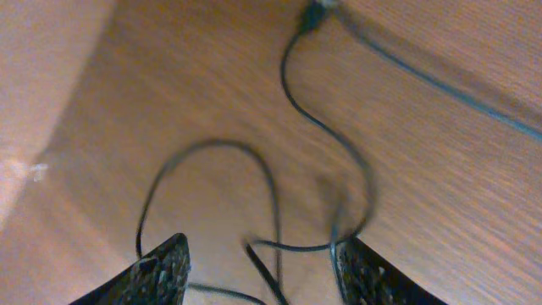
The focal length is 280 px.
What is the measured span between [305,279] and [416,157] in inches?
4.54

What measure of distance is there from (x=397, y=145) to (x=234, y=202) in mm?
127

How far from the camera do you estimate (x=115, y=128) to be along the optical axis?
0.845 feet

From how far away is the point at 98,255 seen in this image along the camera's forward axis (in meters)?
0.26

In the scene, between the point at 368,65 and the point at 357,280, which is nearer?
the point at 357,280

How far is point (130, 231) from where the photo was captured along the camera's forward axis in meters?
0.25

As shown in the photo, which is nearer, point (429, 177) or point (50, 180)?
point (429, 177)

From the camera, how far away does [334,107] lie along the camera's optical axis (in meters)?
0.20

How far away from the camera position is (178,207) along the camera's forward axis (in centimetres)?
23.5

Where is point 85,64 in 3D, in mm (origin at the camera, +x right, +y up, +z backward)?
(-185, 87, -270)

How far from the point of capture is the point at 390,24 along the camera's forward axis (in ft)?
0.60

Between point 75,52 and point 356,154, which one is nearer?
point 356,154

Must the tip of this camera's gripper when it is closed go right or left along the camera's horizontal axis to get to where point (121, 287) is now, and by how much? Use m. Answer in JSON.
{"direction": "left", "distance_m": 0.031}

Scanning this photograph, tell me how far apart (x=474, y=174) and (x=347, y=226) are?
3.35 inches

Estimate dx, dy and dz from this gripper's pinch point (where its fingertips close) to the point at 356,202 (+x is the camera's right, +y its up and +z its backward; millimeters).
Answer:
(60, 0, -95)

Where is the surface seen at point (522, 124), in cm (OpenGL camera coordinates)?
(14.9, 1.7, -16.1)

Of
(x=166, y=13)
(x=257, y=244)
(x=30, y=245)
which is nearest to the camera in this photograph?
(x=257, y=244)

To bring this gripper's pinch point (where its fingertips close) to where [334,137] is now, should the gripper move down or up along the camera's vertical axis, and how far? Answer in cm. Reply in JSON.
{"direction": "up", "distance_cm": 4.5}

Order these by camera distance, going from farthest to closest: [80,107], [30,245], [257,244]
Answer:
[30,245]
[80,107]
[257,244]

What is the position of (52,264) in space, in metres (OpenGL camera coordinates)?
(-0.228, -0.116, -0.283)

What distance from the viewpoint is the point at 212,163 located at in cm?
22.4

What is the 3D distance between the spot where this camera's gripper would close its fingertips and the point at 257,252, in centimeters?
12.4

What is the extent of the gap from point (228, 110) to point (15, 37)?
178 mm

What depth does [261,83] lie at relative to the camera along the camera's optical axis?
0.697 feet

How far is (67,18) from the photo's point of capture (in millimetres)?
237

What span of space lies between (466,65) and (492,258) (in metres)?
0.12

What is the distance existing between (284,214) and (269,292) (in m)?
0.06
